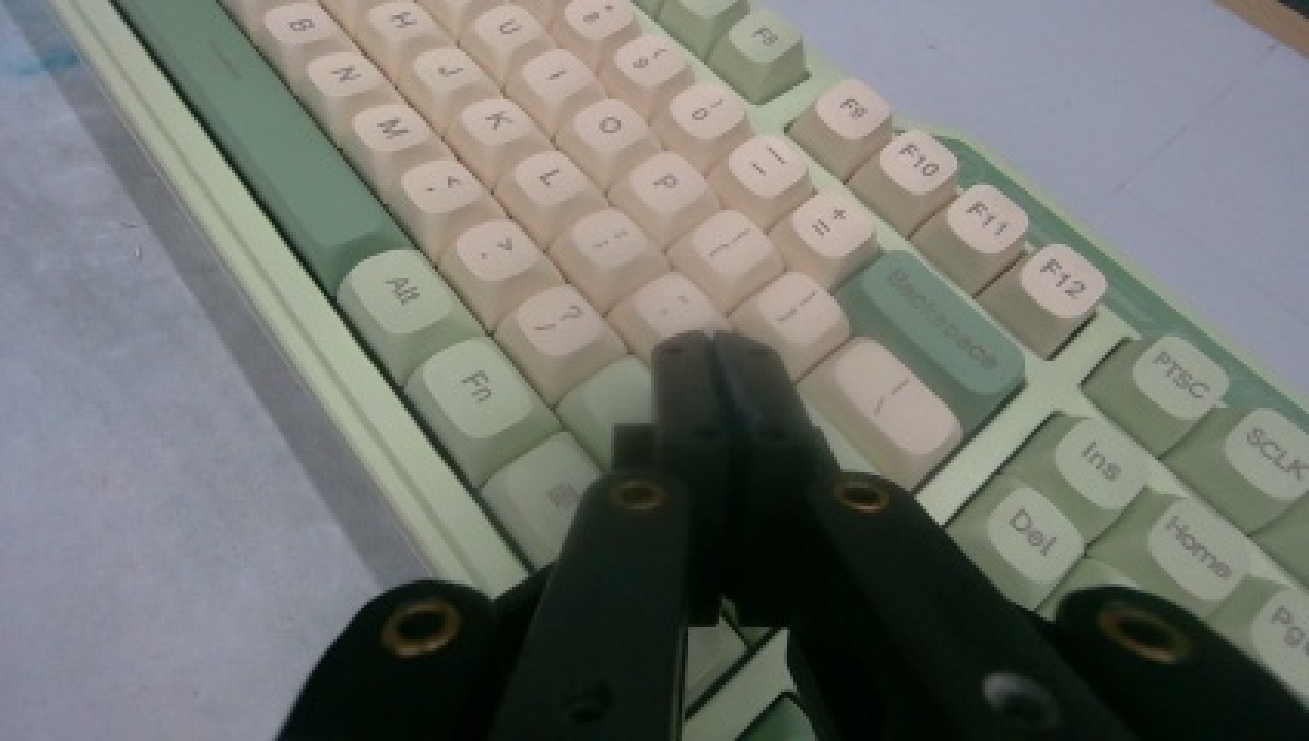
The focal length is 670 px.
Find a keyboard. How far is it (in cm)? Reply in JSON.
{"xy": [507, 189], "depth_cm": 13.4}
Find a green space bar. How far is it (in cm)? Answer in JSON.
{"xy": [338, 226], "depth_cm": 12.3}
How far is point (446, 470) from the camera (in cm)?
11.1
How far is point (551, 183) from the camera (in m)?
0.134
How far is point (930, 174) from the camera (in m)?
0.141
